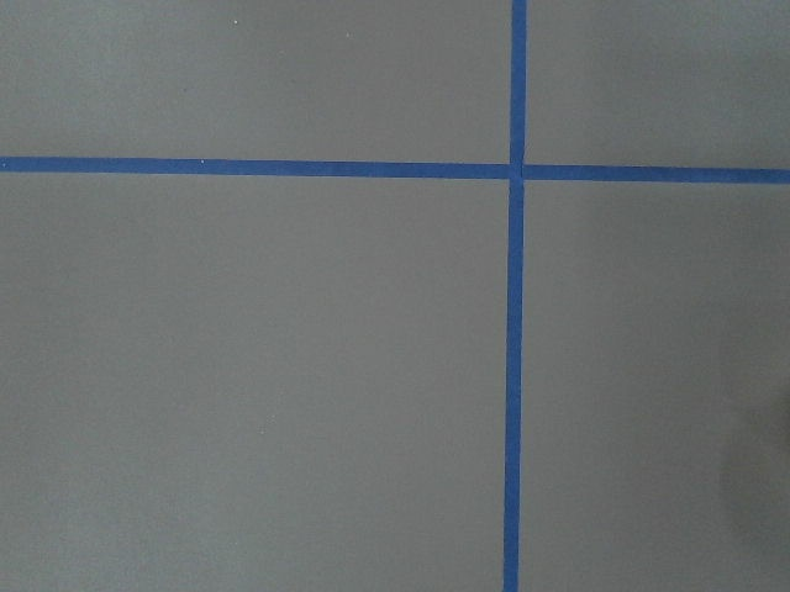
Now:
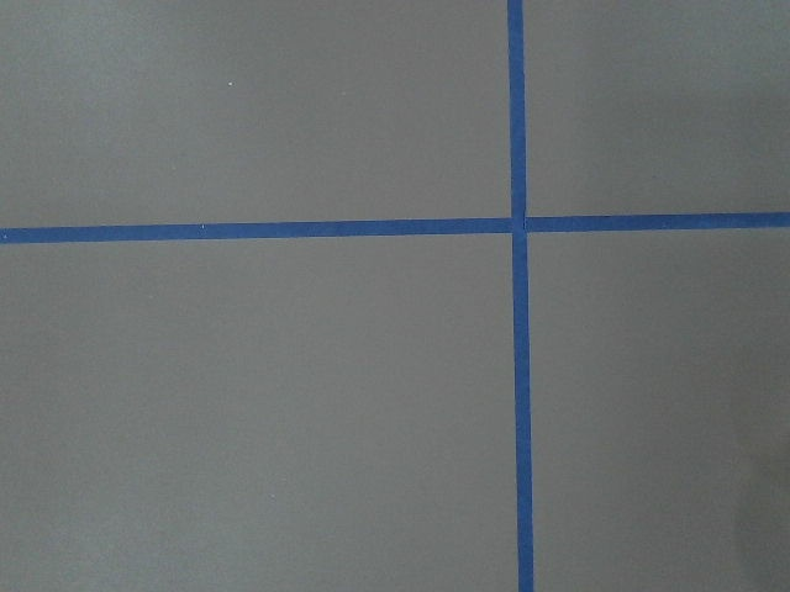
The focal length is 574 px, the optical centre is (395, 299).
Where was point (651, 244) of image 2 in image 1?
[645, 196]
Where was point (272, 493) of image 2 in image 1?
[261, 431]
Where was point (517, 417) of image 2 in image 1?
[509, 362]
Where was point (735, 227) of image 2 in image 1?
[728, 182]
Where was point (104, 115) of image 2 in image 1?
[109, 48]
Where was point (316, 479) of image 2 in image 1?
[306, 417]
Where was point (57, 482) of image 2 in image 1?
[45, 413]
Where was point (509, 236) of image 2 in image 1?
[506, 182]
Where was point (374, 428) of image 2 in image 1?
[366, 368]
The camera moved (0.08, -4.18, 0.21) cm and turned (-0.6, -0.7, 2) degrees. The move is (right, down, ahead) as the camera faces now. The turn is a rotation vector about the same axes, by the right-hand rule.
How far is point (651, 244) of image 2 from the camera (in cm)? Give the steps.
Same point in image 1: (645, 196)
Lens distortion: small
Without the rotation = (645, 196) rotated by (0.6, 0.7, -2) degrees = (650, 180)
Disparity in y = 180 − 244 = -64 px
Pixels from centre = 180 − 299 = -119 px
Depth = (focal length × move down − pixels from centre × move ahead) ÷ disparity = (574 × (-4.18) − (-119) × 0.21) ÷ (-64) = (-2399.32 − (-24.99)) ÷ (-64) = -2374.33 ÷ (-64) = 37.1 cm
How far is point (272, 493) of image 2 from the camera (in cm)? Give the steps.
Same point in image 1: (261, 431)
Lens distortion: small
Without the rotation = (261, 431) rotated by (0.6, 0.7, -2) degrees = (273, 429)
Disparity in y = 429 − 493 = -64 px
Pixels from centre = 429 − 299 = 130 px
Depth = (focal length × move down − pixels from centre × move ahead) ÷ disparity = (574 × (-4.18) − 130 × 0.21) ÷ (-64) = (-2399.32 − 27.3) ÷ (-64) = -2426.62 ÷ (-64) = 37.9 cm
